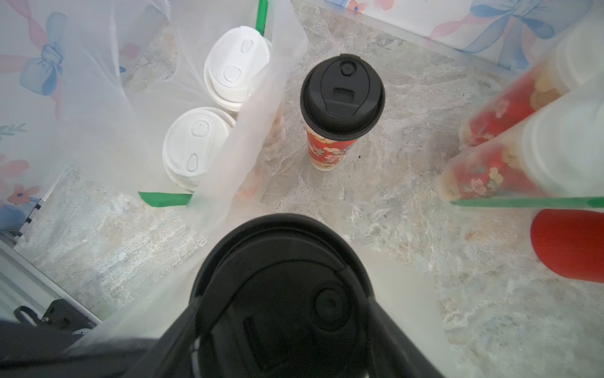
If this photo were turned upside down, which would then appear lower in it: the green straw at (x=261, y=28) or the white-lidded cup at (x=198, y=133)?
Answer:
the green straw
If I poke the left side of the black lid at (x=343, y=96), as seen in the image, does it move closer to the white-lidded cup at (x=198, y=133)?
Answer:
no
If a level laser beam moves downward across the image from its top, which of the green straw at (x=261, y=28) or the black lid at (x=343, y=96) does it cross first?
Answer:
the green straw
